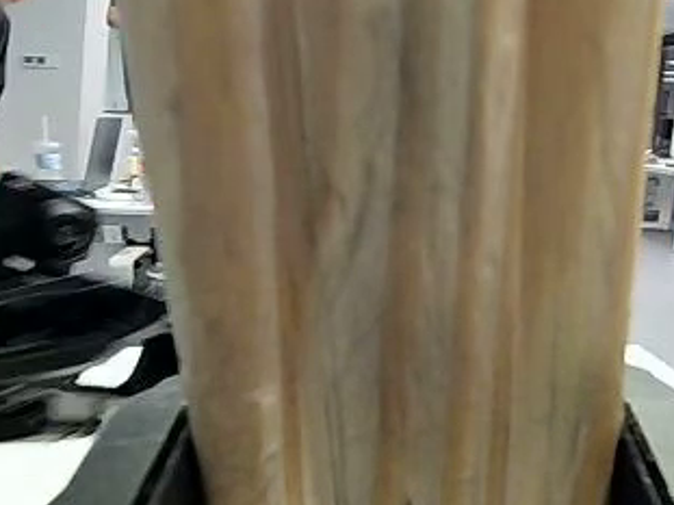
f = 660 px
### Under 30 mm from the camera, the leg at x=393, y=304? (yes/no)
no

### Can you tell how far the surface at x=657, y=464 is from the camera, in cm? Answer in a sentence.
In this image, the depth of the surface at x=657, y=464 is roughly 5.9 cm.

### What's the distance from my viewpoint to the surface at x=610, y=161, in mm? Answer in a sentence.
Seen from the camera, the surface at x=610, y=161 lies at a depth of 60 mm.

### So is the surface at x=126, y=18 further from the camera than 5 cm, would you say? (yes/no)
yes

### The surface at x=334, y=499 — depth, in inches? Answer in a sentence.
The surface at x=334, y=499 lies at roughly 2.7 in from the camera.

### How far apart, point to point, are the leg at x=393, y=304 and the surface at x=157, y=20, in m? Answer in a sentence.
Measured point to point, the leg at x=393, y=304 and the surface at x=157, y=20 are 0.034 m apart.

